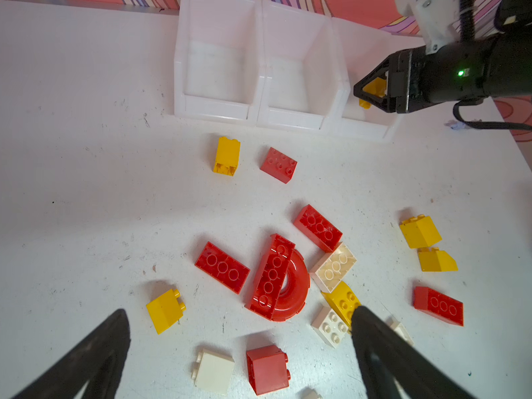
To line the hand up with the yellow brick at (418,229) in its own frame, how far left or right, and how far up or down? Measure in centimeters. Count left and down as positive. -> (-28.7, 11.4)
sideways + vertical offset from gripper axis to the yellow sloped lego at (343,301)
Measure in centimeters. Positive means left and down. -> (-14.4, 16.7)
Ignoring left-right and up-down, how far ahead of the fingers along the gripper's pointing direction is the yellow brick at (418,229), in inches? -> 9.0
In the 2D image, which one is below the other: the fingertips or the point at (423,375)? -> the point at (423,375)
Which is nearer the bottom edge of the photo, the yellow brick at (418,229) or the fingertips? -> the fingertips
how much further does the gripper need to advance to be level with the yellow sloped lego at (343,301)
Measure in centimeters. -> 14.6
